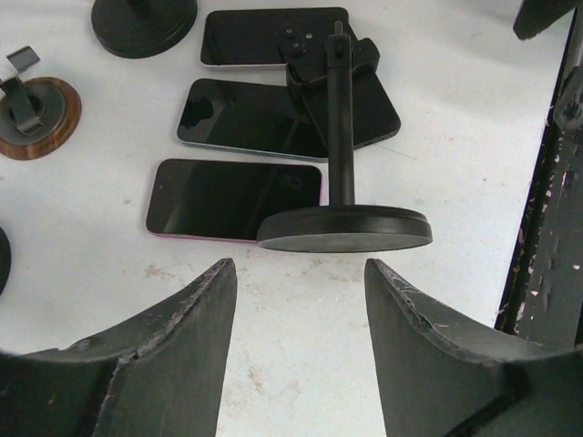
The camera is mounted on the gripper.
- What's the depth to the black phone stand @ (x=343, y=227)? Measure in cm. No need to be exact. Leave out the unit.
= 21
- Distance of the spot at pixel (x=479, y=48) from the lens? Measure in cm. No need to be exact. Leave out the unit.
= 36
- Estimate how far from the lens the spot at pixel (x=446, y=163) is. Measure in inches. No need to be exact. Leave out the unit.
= 13
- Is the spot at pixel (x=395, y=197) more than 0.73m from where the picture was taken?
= No
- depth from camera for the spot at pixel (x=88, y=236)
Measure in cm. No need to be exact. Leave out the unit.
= 35
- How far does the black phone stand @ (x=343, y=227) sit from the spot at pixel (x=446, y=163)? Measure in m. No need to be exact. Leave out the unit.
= 0.16
